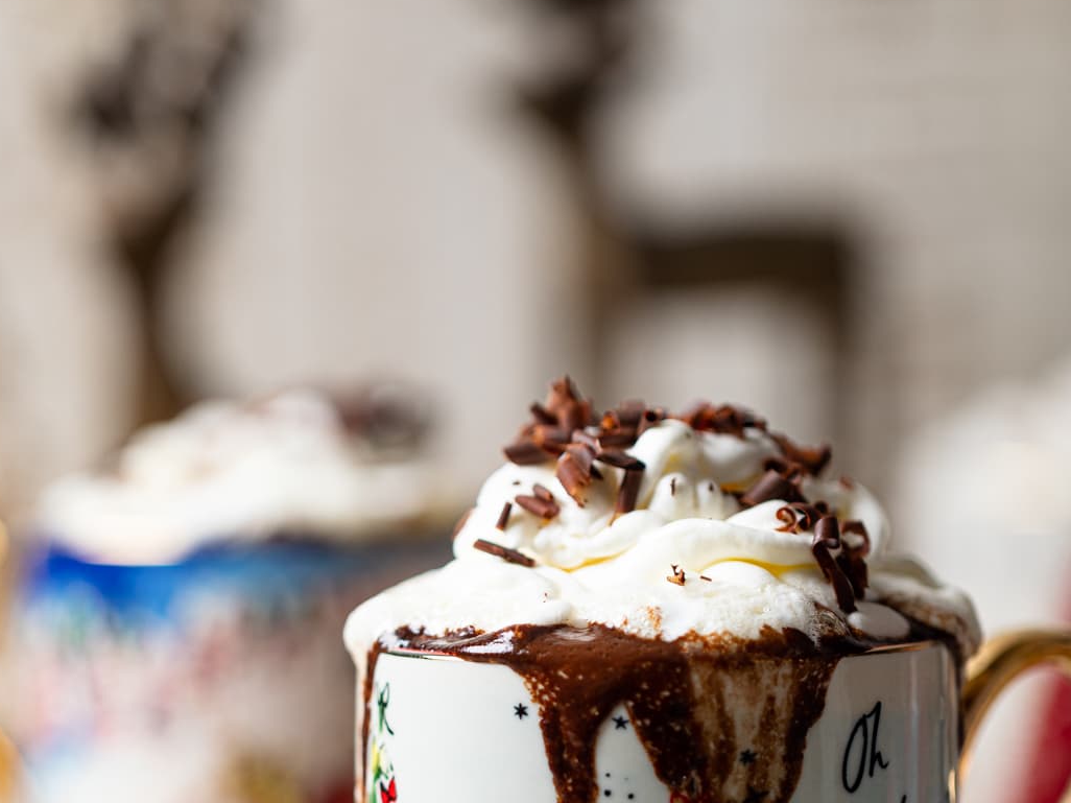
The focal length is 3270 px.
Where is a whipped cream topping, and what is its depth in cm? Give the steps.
Position in the image: (668, 540)
Endpoints: (358, 608), (972, 608)
Span in the image = 972 - 358 = 614 px
True span ≈ 8.5 cm
Depth = focal length · true span / span in the image = 3270 · 8.5 / 614 = 45.3 cm
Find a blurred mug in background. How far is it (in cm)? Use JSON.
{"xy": [206, 734], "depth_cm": 59.8}
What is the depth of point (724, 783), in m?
0.43
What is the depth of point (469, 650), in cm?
44.2
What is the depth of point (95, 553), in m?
0.60
